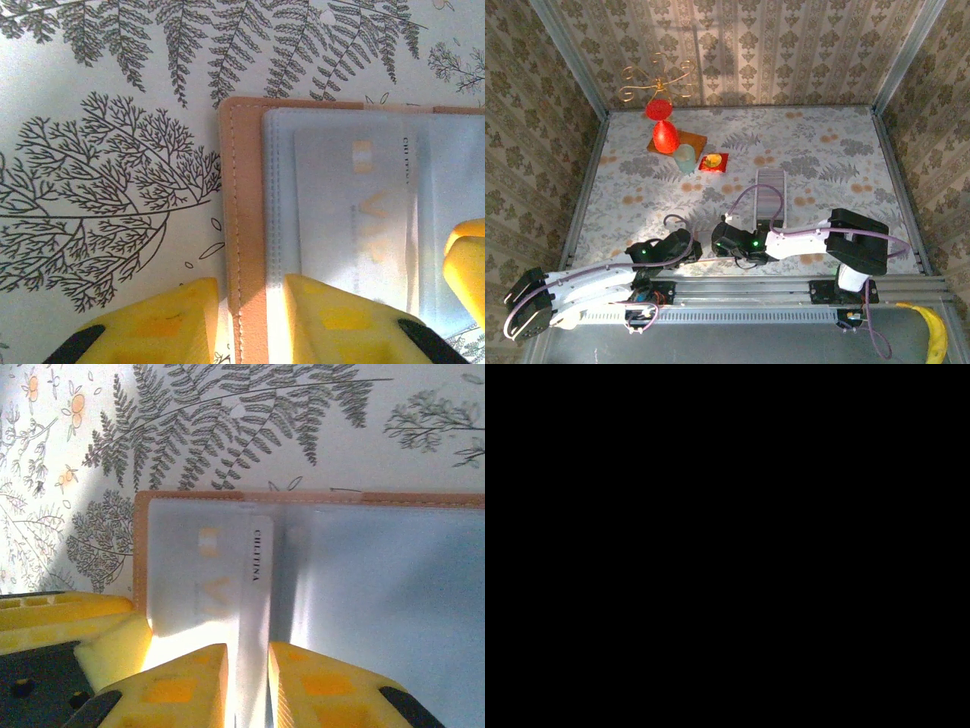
### Which gripper-frame move puts the fingers right at the card holder at pixel [243, 197] (centimetres)?
Left 0.2 cm; up 2.7 cm; forward 1.2 cm.

